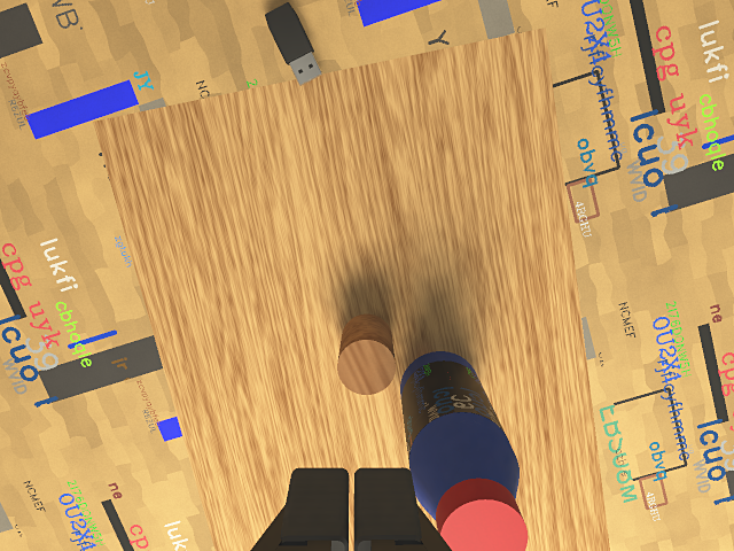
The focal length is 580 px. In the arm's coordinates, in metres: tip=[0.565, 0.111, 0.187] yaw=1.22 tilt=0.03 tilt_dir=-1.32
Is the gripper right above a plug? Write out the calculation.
Plug: at (293, 43)
Going straight down, the gripper lands at: (363, 269)
Gap right in the picture ≈ -0.034 m
Gap up in the picture ≈ 0.111 m
Picture right, in the arm's axes = (cos(yaw), sin(yaw)) = (cos(1.22), sin(1.22)) = (0.344, 0.939)
Picture up, in the arm's axes = (-sin(yaw), cos(yaw)) = (-0.939, 0.344)
Move = gap right * picture right + gap up * picture up = -0.034 * (0.344, 0.939) + 0.111 * (-0.939, 0.344) = (-0.116, 0.006) m
New position = tip + move = (0.565, 0.111) + (-0.116, 0.006) = (0.449, 0.117) m
Distance to move = sqrt((-0.116)^2 + 0.006^2) = 0.116 m
Lined up (within 0.02 m)? 0.116 >= 0.02, so no
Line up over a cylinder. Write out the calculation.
Cylinder: at (366, 355)
Going straight down, the gripper lands at: (363, 269)
Gap right in the picture ≈ 0.002 m
Gap up in the picture ≈ -0.032 m
Picture right, in the arm's axes = (cos(yaw), sin(yaw)) = (cos(1.22), sin(1.22)) = (0.344, 0.939)
Picture up, in the arm's axes = (-sin(yaw), cos(yaw)) = (-0.939, 0.344)
Move = gap right * picture right + gap up * picture up = 0.002 * (0.344, 0.939) + (-0.032) * (-0.939, 0.344) = (0.031, -0.009) m
New position = tip + move = (0.565, 0.111) + (0.031, -0.009) = (0.596, 0.102) m
Distance to move = sqrt(0.031^2 + (-0.009)^2) = 0.032 m
Lined up before moving (within 0.02 m)? 0.032 >= 0.02, so no
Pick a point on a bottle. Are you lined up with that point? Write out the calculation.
Bottle: at (460, 456)
Going straight down, the gripper lands at: (363, 269)
Gap right in the picture ≈ 0.038 m
Gap up in the picture ≈ -0.051 m
Picture right, in the arm's axes = (cos(yaw), sin(yaw)) = (cos(1.22), sin(1.22)) = (0.344, 0.939)
Picture up, in the arm's axes = (-sin(yaw), cos(yaw)) = (-0.939, 0.344)
Move = gap right * picture right + gap up * picture up = 0.038 * (0.344, 0.939) + (-0.051) * (-0.939, 0.344) = (0.061, 0.018) m
New position = tip + move = (0.565, 0.111) + (0.061, 0.018) = (0.626, 0.129) m
Distance to move = sqrt(0.061^2 + 0.018^2) = 0.064 m
Lined up (within 0.02 m)? 0.064 >= 0.02, so no
